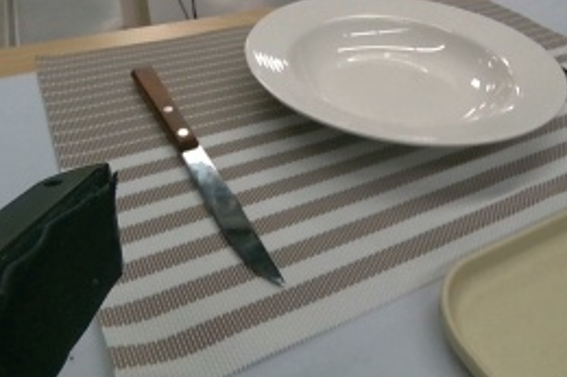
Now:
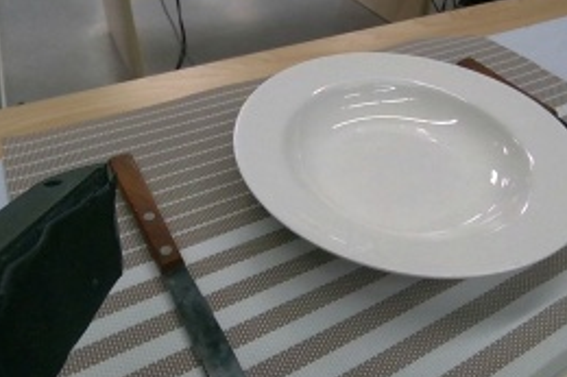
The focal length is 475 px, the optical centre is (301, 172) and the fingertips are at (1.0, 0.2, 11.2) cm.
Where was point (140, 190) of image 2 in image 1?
[161, 92]
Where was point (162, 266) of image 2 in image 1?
[179, 146]
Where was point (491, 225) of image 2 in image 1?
[475, 116]
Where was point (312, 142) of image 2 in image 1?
[316, 61]
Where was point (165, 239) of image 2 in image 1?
[183, 124]
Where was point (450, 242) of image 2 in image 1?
[436, 125]
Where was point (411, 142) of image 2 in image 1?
[404, 65]
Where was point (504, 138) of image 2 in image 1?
[488, 56]
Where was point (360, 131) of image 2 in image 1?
[359, 56]
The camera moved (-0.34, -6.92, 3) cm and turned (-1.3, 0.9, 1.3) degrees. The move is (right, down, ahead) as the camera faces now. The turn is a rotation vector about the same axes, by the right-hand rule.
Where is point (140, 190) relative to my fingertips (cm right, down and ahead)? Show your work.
Same point in image 1: (161, 92)
Lens distortion: small
With the camera's turn undone = (161, 92) rotated by (1.3, -0.9, -1.3) degrees = (150, 84)
Disparity in y = 84 - 190 = -106 px
Pixels from centre = 84 - 172 = -88 px
Depth = (focal length * move down - pixels from centre * move ahead) / disparity = (475 * (-6.92) - (-88) * 3) / (-106) = (-3287 - (-264)) / (-106) = -3023 / (-106) = 28.5 cm
Right of the camera = (x - centre x) * depth / focal length = (140 - 301) * 28.5 / 475 = -9.7 cm
Down from the camera = (y - centre y) * depth / focal length = (190 - 172) * 28.5 / 475 = 1.1 cm
Offset = (right, down, depth) - fingertips = (-9.7, 1.1, 28.5) - (1.0, 0.2, 11.2) = (-10.7, 0.9, 17.3) cm
Between the fingers? no
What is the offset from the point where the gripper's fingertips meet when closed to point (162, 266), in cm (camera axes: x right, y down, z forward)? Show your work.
Same point in image 1: (179, 146)
Lens distortion: small
With the camera's turn undone = (179, 146) rotated by (1.3, -0.9, -1.3) degrees = (170, 138)
Disparity in y = 138 - 266 = -128 px
Pixels from centre = 138 - 172 = -34 px
Depth = (focal length * move down - pixels from centre * move ahead) / disparity = (475 * (-6.92) - (-34) * 3) / (-128) = (-3287 - (-102)) / (-128) = -3185 / (-128) = 24.9 cm
Right of the camera = (x - centre x) * depth / focal length = (162 - 301) * 24.9 / 475 = -7.3 cm
Down from the camera = (y - centre y) * depth / focal length = (266 - 172) * 24.9 / 475 = 4.9 cm
Offset = (right, down, depth) - fingertips = (-7.3, 4.9, 24.9) - (1.0, 0.2, 11.2) = (-8.3, 4.7, 13.7) cm
Between the fingers? no
